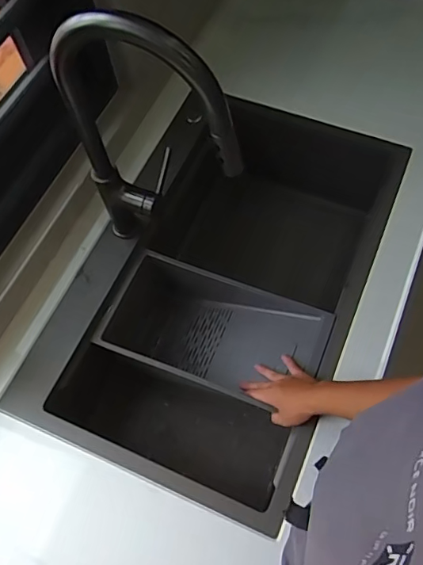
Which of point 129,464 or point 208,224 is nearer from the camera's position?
point 129,464

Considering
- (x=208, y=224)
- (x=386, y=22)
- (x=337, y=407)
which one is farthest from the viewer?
(x=386, y=22)

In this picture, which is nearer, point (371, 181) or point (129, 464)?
point (129, 464)

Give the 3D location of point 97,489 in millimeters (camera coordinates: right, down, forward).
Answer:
(-167, 304, 726)

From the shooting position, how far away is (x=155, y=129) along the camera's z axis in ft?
3.547

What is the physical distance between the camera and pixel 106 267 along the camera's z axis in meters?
0.891

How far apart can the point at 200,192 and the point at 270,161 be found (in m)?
0.161

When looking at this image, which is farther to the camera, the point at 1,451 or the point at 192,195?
the point at 192,195

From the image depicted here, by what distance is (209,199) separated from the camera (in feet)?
3.535

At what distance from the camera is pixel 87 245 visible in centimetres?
91.7

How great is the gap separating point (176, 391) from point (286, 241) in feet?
1.380

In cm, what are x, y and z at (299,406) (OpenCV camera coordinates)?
(12.8, 18.0, 70.8)

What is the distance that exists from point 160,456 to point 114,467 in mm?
245

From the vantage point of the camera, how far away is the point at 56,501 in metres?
0.723

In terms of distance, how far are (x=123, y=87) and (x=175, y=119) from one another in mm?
121

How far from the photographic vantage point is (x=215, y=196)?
108.0 centimetres

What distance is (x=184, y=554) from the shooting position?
2.235 ft

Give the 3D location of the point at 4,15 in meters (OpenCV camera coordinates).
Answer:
(-0.314, -0.405, 0.765)

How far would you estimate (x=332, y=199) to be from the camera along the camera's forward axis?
3.744 feet

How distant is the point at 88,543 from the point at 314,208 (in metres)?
0.815

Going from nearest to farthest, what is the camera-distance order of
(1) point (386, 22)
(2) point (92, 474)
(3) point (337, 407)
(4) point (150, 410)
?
(3) point (337, 407) → (2) point (92, 474) → (4) point (150, 410) → (1) point (386, 22)

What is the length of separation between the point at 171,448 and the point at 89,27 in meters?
0.746

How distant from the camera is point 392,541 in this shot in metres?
0.350
